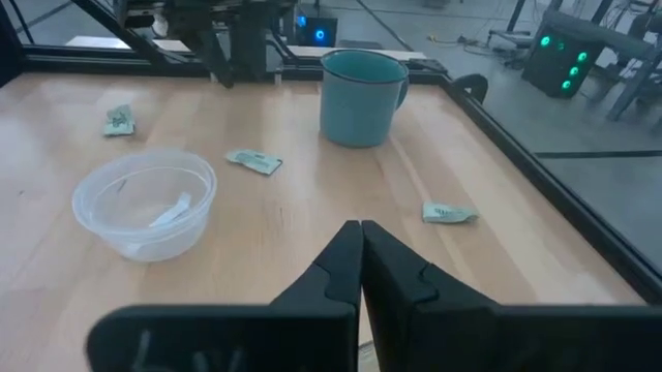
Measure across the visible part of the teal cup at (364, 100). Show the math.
True size ≈ 13.5 cm
Opposite edges: (364, 51), (364, 147)
Size in pixels = 147 − 51 = 96 px
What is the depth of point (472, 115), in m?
0.547
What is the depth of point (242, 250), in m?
0.301
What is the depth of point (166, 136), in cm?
42.7
